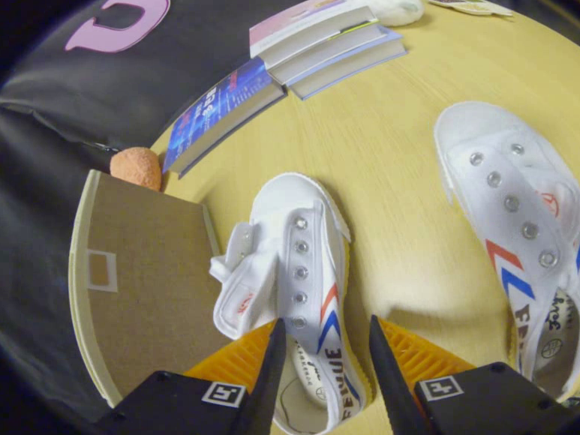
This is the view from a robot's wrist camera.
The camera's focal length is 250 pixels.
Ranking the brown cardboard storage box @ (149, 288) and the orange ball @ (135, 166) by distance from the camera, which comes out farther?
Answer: orange ball
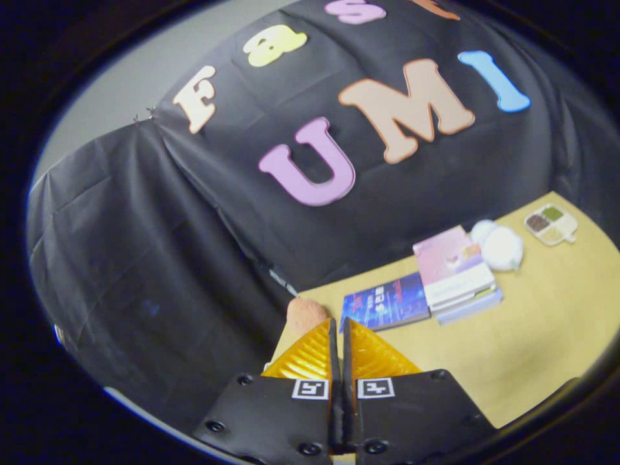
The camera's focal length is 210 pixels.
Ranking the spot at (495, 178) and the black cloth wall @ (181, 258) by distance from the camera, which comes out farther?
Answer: black cloth wall @ (181, 258)
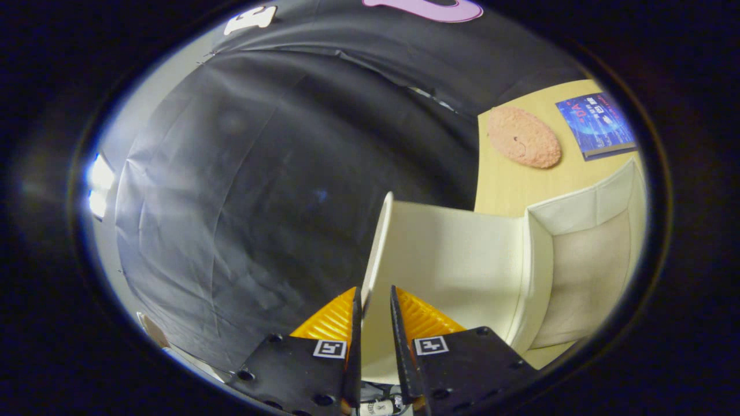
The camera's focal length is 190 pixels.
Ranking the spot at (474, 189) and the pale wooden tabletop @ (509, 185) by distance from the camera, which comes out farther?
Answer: spot at (474, 189)
